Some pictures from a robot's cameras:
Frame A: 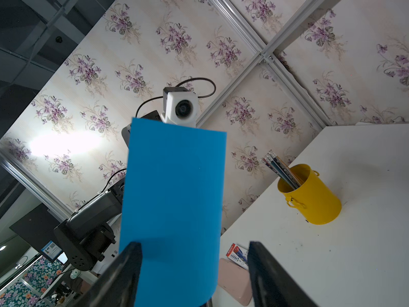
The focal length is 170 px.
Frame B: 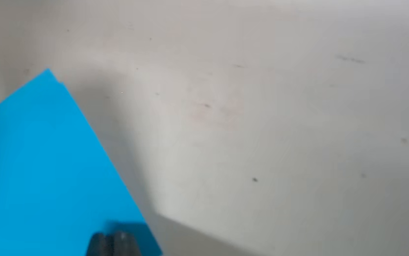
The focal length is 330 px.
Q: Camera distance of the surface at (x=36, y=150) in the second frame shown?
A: Around 97 millimetres.
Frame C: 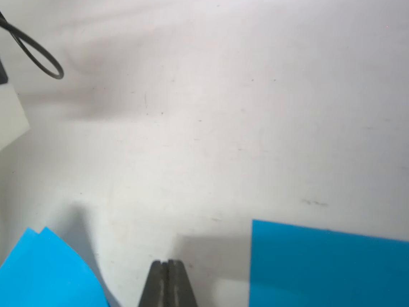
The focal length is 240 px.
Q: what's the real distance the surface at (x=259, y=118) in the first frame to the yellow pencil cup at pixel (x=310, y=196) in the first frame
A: Somewhere around 412 millimetres.
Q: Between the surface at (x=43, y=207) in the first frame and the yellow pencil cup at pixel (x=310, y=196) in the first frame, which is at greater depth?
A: Farther: the surface at (x=43, y=207) in the first frame
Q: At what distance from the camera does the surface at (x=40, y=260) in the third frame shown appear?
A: The depth is 105 millimetres.
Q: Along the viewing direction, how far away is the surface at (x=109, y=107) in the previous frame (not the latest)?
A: Depth: 123 millimetres.
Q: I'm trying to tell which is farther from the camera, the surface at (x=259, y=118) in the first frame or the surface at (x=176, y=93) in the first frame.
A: The surface at (x=259, y=118) in the first frame, by depth.
